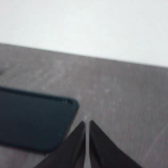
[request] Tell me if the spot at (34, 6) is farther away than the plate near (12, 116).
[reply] Yes
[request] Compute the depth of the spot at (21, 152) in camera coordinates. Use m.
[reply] 0.278 meters
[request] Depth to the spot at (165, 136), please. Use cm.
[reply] 33.9 centimeters
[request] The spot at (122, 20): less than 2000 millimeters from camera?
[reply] Yes
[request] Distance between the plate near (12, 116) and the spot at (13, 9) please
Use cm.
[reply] 54.9 centimeters
